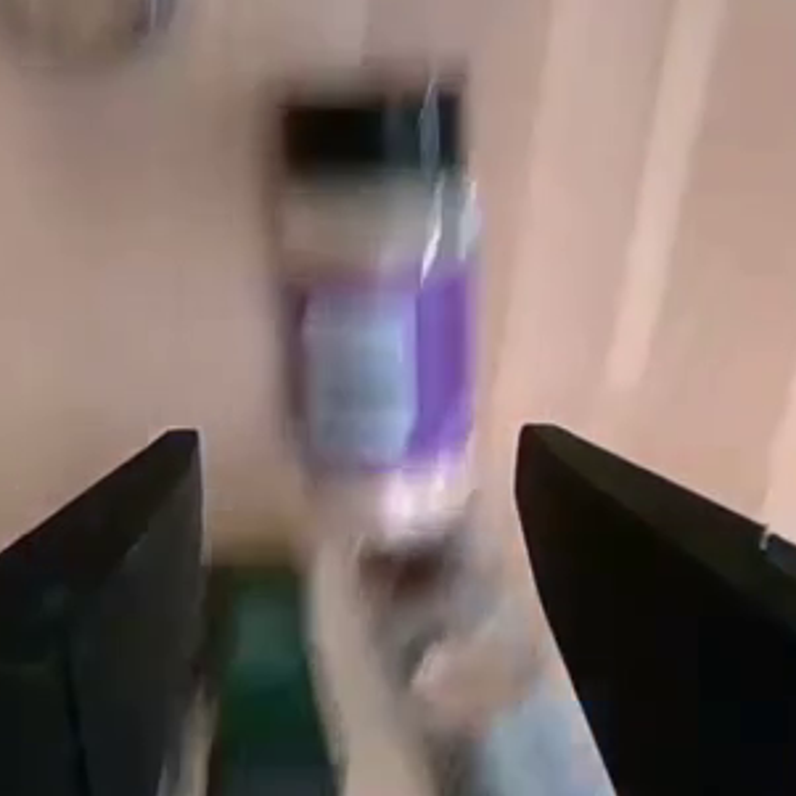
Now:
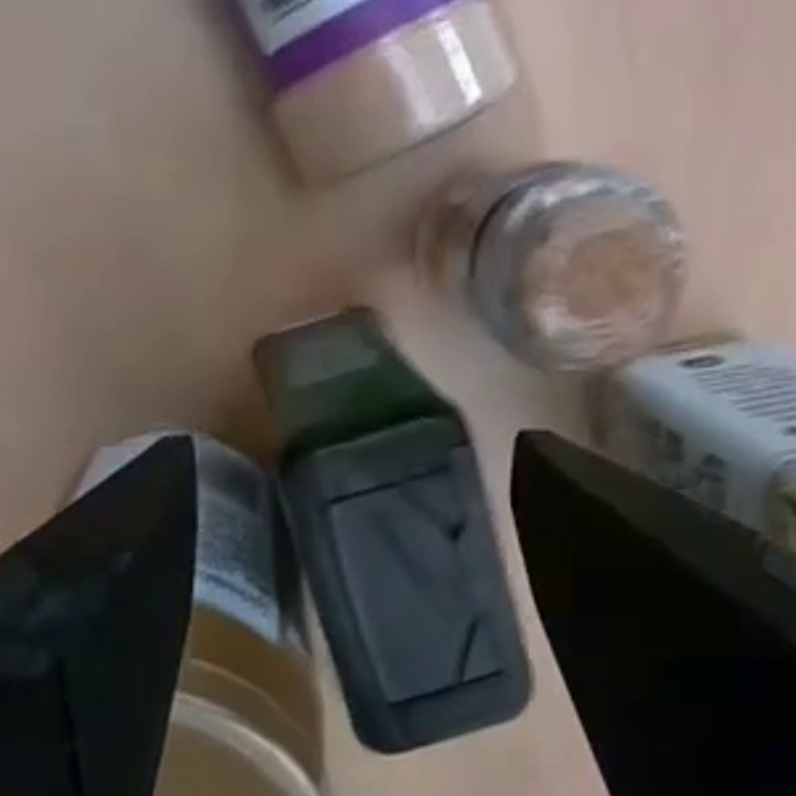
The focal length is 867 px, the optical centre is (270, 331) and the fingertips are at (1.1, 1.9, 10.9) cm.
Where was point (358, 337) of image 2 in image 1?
[287, 640]
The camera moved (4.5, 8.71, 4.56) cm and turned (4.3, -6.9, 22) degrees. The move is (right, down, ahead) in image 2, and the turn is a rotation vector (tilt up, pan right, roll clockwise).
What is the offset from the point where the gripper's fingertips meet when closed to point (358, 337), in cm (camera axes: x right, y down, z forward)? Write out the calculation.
Same point in image 1: (287, 640)
Lens distortion: small
Corrected for the turn = (287, 640) rotated by (-4.3, 6.9, -22) degrees = (525, 669)
Shift in y = 669 - 337 = 332 px
Pixels from centre = 669 - 331 = 338 px
Depth = (focal length × move down - pixels from centre × move ahead) / shift = (867 × 8.71 - 338 × 4.56) / 332 = (7551.57 - 1541.28) / 332 = 6010.29 / 332 = 18.1 cm
Right of the camera = (x - centre x) × depth / focal length = (358 - 270) × 18.1 / 867 = 1.8 cm
Down from the camera = (y - centre y) × depth / focal length = (337 - 331) × 18.1 / 867 = 0.1 cm
From the fingertips = (right, down, depth) - fingertips = (1.8, 0.1, 18.1) - (1.1, 1.9, 10.9) = (0.7, -1.8, 7.2) cm
Between the fingers? no
